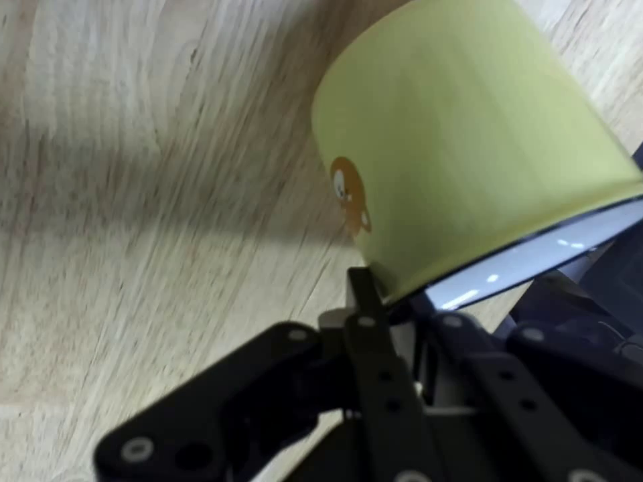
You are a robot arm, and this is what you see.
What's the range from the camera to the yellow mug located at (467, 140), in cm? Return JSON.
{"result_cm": 13.4}

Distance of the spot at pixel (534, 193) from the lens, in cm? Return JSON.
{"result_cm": 12.6}

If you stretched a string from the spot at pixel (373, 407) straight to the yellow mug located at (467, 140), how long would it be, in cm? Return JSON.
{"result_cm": 7.8}

